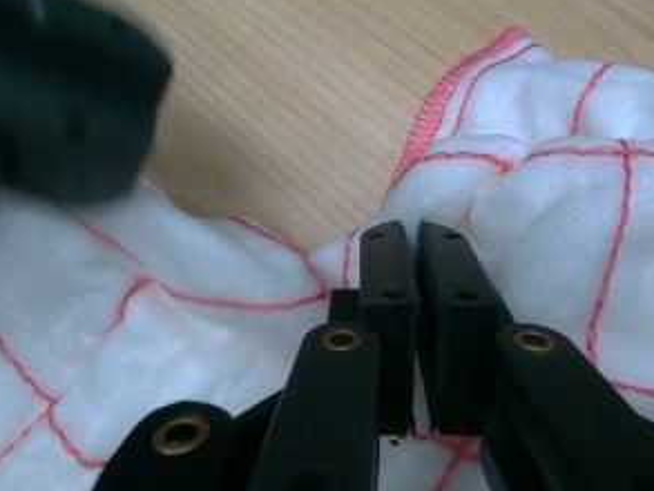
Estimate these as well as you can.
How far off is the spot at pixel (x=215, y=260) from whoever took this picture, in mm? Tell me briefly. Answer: The depth is 112 millimeters.
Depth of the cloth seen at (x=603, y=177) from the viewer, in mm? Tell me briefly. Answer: About 104 millimeters from the camera.
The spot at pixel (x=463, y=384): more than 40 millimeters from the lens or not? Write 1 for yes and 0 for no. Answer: 1
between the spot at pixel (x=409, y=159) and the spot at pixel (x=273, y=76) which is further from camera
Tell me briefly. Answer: The spot at pixel (x=273, y=76) is further away.
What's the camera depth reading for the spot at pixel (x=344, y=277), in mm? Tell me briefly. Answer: I'd estimate 120 millimeters.
